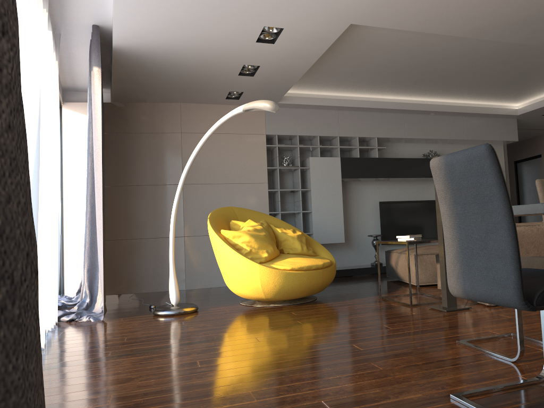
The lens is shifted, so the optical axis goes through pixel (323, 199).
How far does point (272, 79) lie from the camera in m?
5.54

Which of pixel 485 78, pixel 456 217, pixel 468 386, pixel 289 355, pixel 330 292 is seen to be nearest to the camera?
pixel 456 217

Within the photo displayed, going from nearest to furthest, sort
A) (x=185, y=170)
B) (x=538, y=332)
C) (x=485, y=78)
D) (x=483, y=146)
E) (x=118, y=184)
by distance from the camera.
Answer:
(x=483, y=146) < (x=538, y=332) < (x=185, y=170) < (x=118, y=184) < (x=485, y=78)

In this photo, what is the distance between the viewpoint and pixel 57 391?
220cm

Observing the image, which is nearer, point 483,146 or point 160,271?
point 483,146

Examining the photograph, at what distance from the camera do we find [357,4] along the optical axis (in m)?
3.78

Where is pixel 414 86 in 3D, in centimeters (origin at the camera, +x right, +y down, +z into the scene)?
(130, -162, 670)

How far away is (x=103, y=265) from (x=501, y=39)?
174 inches

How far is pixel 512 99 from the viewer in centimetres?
769

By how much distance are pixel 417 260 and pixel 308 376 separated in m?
3.22

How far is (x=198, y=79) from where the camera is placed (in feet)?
17.8

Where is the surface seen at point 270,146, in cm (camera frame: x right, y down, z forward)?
(-76, -76, 669)

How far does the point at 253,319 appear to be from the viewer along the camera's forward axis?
12.5 ft

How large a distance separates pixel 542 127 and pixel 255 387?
28.8 ft

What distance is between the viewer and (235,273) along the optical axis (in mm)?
4184

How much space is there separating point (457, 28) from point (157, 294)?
4575 mm

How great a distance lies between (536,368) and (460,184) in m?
1.08

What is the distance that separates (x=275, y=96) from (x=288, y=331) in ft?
12.4

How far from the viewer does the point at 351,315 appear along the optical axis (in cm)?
375

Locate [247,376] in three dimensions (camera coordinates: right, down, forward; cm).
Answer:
(-37, 87, 228)

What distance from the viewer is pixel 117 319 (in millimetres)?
4111

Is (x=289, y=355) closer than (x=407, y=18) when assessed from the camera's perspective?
Yes

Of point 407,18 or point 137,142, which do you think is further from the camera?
point 137,142
